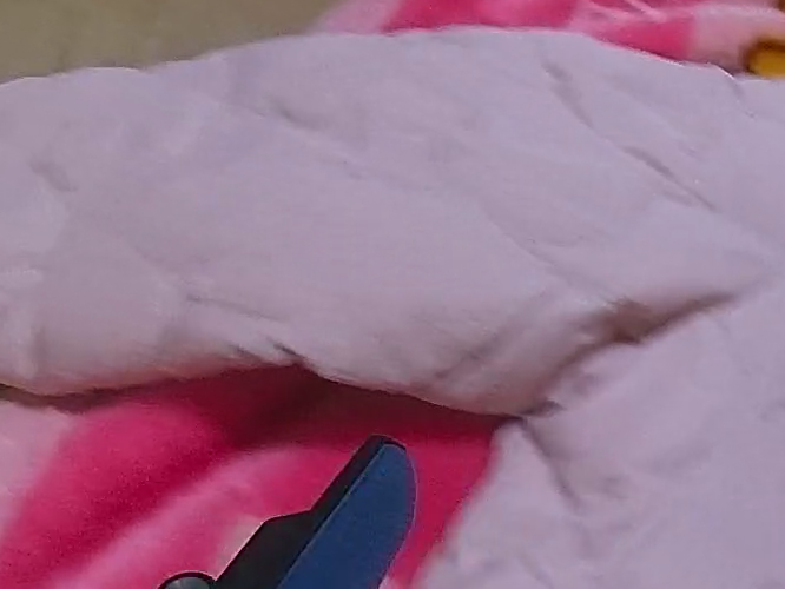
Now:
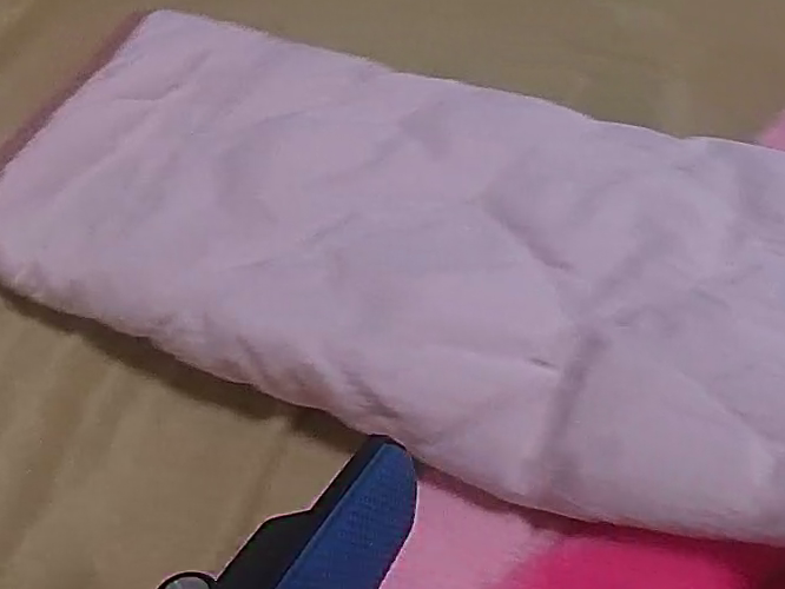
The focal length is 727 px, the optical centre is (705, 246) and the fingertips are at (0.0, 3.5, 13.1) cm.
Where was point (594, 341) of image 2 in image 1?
[69, 238]
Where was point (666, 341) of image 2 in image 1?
[117, 220]
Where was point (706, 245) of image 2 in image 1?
[181, 134]
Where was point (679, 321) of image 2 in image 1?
[128, 200]
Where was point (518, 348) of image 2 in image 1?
[24, 262]
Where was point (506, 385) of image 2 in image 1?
[11, 294]
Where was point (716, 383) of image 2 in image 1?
[142, 240]
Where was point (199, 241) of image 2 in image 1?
out of view
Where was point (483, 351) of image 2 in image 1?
[0, 273]
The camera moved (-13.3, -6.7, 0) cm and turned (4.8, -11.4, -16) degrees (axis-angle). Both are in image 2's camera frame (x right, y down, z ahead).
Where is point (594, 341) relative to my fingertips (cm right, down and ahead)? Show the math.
In image 1: (69, 238)
Lens distortion: too large to triangulate
Depth ≈ 21.1 cm
Right of the camera = (x - centre x) × depth / focal length = (594 - 705) × 21.1 / 727 = -3.2 cm
Down from the camera = (y - centre y) × depth / focal length = (341 - 246) × 21.1 / 727 = 2.8 cm
Offset = (right, down, depth) - fingertips = (-3.2, 2.8, 21.1) - (0.0, 3.5, 13.1) = (-3.2, -0.7, 8.0) cm
Between the fingers? no
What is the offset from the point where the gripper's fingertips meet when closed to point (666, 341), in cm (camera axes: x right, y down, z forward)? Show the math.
In image 1: (117, 220)
Lens distortion: too large to triangulate
Depth ≈ 21.4 cm
Right of the camera = (x - centre x) × depth / focal length = (666 - 705) × 21.4 / 727 = -1.1 cm
Down from the camera = (y - centre y) × depth / focal length = (341 - 246) × 21.4 / 727 = 2.8 cm
Offset = (right, down, depth) - fingertips = (-1.1, 2.8, 21.4) - (0.0, 3.5, 13.1) = (-1.1, -0.7, 8.3) cm
Between the fingers? no
